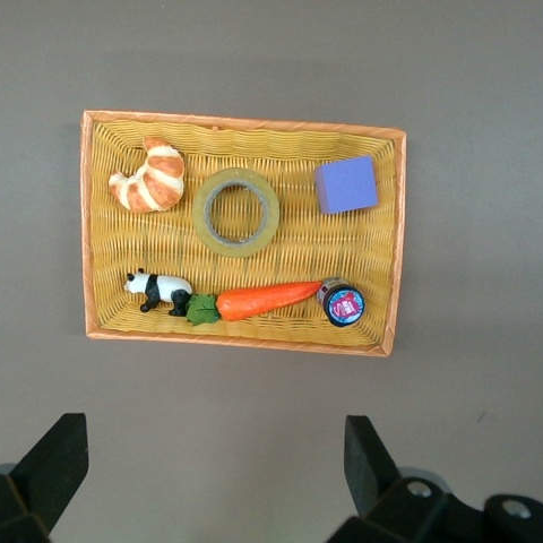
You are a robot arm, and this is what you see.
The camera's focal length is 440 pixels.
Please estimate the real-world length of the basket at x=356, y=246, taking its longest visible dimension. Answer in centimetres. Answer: About 39.8 centimetres.
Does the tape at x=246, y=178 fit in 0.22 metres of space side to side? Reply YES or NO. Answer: YES
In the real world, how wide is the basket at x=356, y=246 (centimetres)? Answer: It's about 27.9 centimetres across.
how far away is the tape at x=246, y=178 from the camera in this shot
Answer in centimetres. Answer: Approximately 54.6 centimetres.
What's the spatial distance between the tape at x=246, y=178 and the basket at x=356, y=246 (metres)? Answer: Around 0.179 metres, point to point.
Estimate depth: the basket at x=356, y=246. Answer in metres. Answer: I'd say 0.598 metres.
